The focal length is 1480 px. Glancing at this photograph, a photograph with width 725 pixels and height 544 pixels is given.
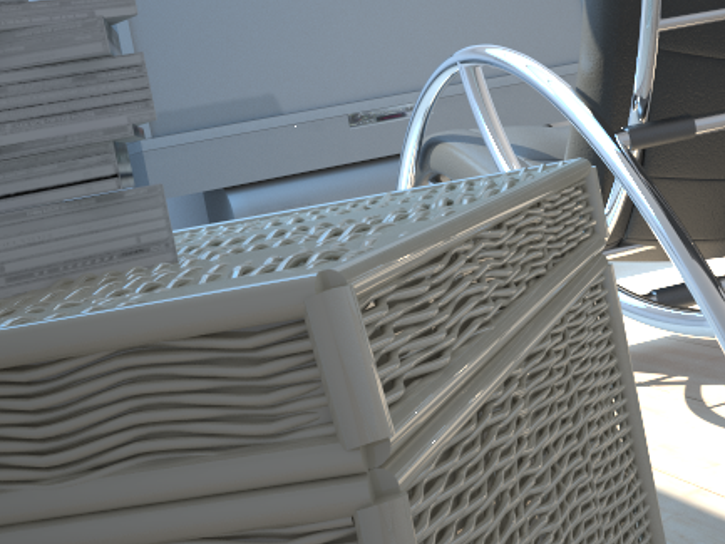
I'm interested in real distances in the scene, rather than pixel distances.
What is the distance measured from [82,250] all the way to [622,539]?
49 cm

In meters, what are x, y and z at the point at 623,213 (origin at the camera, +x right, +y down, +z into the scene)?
(0.36, -0.08, 2.03)

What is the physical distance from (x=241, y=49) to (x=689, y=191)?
3.06m

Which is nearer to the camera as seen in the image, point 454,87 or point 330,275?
point 330,275

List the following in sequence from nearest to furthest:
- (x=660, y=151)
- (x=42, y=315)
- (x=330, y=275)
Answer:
(x=330, y=275) < (x=42, y=315) < (x=660, y=151)

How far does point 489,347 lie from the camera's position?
2.61ft

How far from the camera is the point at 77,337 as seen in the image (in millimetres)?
616

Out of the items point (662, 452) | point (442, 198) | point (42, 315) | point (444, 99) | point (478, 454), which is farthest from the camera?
point (444, 99)

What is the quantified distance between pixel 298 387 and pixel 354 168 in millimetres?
4442

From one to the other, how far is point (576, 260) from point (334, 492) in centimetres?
56

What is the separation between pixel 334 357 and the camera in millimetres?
586

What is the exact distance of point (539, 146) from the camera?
8.05 ft

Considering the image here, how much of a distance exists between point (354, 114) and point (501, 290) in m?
4.16

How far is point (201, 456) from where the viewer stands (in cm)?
62

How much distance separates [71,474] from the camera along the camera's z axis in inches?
25.2

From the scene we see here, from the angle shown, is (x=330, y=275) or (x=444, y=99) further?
(x=444, y=99)

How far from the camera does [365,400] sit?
0.59 meters

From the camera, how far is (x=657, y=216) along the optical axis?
1.66 m

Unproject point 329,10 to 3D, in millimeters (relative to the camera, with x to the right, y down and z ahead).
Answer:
(-111, -876, 4988)

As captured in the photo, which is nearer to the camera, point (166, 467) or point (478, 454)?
point (166, 467)

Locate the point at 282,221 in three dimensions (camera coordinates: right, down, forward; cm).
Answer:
(-7, -4, 126)

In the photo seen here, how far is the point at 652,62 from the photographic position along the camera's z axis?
1755 mm

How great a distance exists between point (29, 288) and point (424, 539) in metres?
0.38
